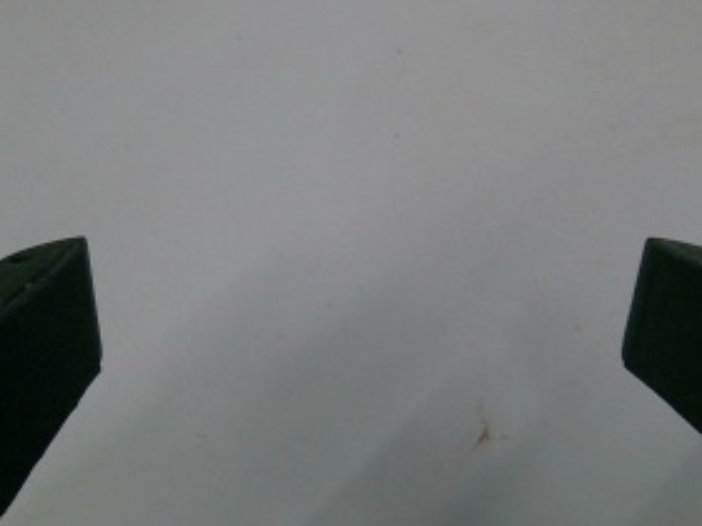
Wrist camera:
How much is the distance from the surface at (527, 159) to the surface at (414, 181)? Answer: ~36 mm
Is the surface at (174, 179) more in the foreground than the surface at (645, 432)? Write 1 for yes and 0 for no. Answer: 0
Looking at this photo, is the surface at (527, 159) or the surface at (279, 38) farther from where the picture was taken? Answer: The surface at (279, 38)
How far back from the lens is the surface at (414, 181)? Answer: ~178 mm
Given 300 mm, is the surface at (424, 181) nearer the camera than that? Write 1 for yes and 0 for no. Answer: 1
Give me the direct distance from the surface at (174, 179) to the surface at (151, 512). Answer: ~112 mm
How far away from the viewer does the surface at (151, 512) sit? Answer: ~143 mm
